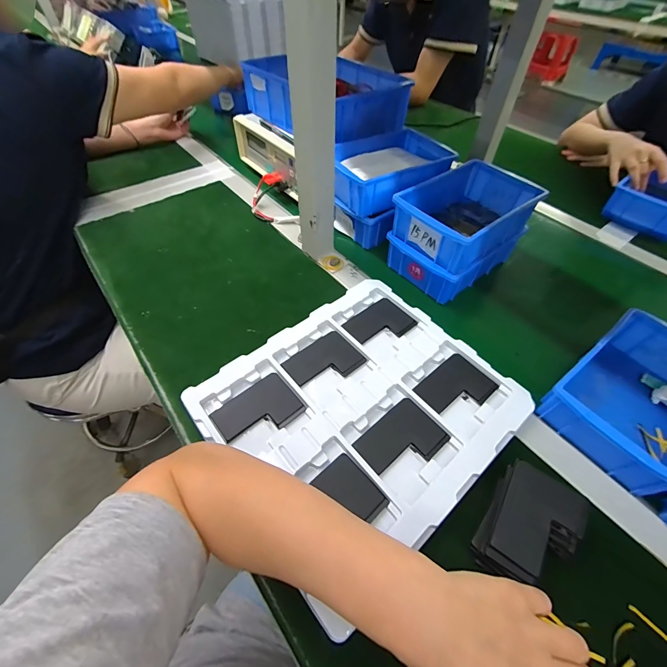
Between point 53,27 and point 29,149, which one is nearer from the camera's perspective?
point 29,149

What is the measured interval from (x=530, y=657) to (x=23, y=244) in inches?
32.42

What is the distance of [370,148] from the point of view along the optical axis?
0.580 metres

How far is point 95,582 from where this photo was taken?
0.173 metres

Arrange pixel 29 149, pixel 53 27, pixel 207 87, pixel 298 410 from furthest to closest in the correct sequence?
pixel 53 27, pixel 207 87, pixel 29 149, pixel 298 410

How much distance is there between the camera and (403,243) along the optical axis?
49.5cm

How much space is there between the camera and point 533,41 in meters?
0.557

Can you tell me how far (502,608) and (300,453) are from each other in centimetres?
20.1

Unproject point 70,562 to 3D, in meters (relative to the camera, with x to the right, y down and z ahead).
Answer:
(-0.146, 0.127, 0.178)

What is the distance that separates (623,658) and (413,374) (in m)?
0.290

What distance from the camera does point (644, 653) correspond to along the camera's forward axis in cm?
26.2

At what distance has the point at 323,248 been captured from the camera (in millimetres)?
543

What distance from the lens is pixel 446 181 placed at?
1.725ft

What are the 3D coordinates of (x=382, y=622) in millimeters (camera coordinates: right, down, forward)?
(29, 173, 193)

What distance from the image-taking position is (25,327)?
593 mm

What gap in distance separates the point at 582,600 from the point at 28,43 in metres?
0.968

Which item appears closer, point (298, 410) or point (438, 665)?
point (438, 665)

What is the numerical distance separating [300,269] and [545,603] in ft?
1.588

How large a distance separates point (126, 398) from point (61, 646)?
0.656 meters

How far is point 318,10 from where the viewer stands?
1.048 ft

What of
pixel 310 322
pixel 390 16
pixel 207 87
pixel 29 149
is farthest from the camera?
pixel 390 16

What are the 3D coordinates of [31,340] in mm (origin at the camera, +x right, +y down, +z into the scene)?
(-569, 14, 607)

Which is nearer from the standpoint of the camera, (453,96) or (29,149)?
(29,149)
